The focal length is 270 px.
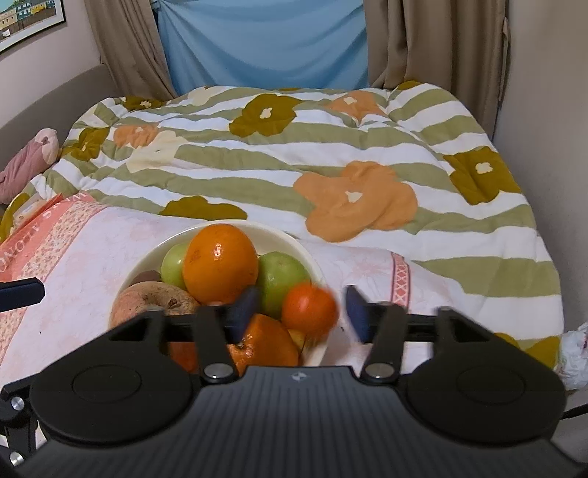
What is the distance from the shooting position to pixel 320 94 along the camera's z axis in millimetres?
1031

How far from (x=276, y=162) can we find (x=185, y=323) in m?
0.647

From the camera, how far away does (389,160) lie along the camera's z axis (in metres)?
0.631

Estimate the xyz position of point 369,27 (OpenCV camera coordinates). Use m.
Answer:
(0.289, -0.804, 0.859)

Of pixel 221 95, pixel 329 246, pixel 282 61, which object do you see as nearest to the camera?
pixel 329 246

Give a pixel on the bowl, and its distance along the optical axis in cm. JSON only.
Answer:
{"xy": [290, 239], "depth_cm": 23.9}

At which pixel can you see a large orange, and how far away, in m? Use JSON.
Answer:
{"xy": [220, 263], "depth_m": 0.165}

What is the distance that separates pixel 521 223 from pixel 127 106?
166.0cm

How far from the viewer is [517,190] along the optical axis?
0.479m

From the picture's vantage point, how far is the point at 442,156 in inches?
26.26

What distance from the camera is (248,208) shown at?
0.591 m

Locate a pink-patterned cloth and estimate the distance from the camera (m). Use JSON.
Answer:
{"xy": [85, 257], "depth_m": 0.294}

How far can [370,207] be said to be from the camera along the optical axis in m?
0.548

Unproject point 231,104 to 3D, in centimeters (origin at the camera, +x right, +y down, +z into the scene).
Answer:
(-25.4, -47.4, 96.0)

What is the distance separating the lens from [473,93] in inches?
36.27

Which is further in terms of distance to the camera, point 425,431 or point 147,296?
point 147,296

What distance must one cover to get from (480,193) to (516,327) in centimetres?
33.9

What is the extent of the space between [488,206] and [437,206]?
0.126 meters

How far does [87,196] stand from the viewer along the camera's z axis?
0.445 metres

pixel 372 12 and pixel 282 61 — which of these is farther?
pixel 282 61
